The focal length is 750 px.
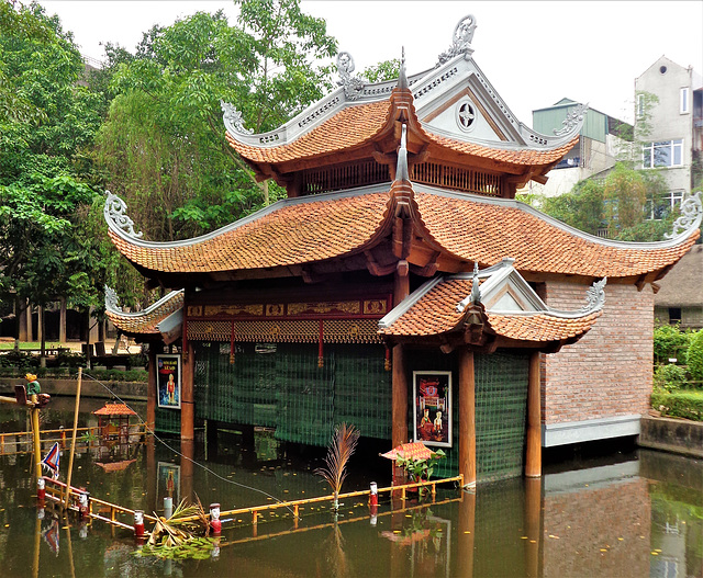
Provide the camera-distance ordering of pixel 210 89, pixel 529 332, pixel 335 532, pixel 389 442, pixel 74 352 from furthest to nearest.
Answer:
pixel 74 352 > pixel 210 89 > pixel 389 442 > pixel 529 332 > pixel 335 532

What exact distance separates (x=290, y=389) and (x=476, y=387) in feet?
14.8

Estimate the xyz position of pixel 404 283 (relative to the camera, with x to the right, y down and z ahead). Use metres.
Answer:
(0.96, -0.10, 13.60)

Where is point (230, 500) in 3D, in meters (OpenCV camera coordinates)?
(-2.02, 3.53, 12.55)

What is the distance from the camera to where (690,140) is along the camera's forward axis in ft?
139

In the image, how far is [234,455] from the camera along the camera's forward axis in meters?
17.2

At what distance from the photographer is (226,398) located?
57.6 feet

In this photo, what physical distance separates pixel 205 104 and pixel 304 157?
11230 mm

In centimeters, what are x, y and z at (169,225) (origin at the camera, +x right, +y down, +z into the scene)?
(-675, -236, 2800)

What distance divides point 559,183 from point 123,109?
30.1 meters

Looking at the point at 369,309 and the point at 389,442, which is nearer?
the point at 369,309

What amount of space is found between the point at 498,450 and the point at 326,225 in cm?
552

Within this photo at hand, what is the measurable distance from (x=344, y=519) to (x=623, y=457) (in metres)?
8.27

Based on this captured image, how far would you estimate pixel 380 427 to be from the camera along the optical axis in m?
14.3

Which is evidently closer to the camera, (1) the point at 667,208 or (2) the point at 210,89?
(2) the point at 210,89

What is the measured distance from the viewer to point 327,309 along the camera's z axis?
14.8 m

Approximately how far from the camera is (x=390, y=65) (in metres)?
30.3

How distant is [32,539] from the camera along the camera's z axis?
404 inches

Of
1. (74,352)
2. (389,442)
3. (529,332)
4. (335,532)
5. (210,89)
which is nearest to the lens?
(335,532)

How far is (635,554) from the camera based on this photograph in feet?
31.9

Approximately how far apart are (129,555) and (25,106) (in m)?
12.6

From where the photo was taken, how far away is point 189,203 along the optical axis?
28.0 m

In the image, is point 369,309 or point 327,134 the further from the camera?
point 327,134
